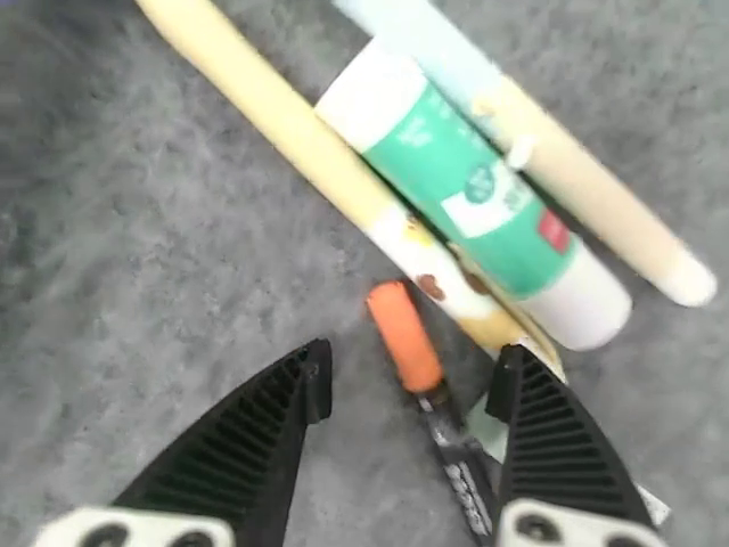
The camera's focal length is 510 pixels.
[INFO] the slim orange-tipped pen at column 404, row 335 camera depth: 12.2 cm
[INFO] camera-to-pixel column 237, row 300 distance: 12.0 cm
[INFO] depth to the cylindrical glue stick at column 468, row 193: 10.6 cm
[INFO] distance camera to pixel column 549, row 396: 10.8 cm
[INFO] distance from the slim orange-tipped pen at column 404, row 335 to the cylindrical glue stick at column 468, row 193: 3.7 cm
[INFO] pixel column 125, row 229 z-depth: 11.2 cm
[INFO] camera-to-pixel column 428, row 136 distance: 10.2 cm
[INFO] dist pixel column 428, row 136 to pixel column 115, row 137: 6.5 cm
